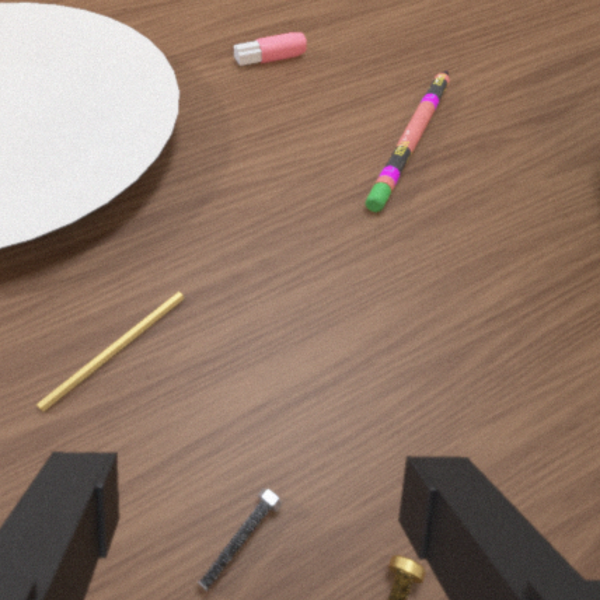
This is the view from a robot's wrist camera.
- How far forward along the tool axis does the bolt at pixel (241,536) sit relative to the gripper's fingertips in centimetres? Roughly is fine.
- 5 cm
- How far forward along the tool axis does the plug sit relative to the gripper's fingertips in centimetres? Roughly is fine.
- 26 cm
- How far forward along the tool axis does the pen sit relative to the gripper's fingertips in centimetres? Roughly is fine.
- 19 cm
- How far forward along the tool axis does the spot at (436,367) sit relative to the gripper's fingertips in centimetres? Roughly is fine.
- 10 cm
- How far forward along the tool axis does the bolt at pixel (398,595) sit relative to the gripper's fingertips in centimetres? Roughly is fine.
- 3 cm
- How far forward along the tool axis does the driver bit sit relative to the gripper's fingertips in centimetres? Roughly is fine.
- 10 cm
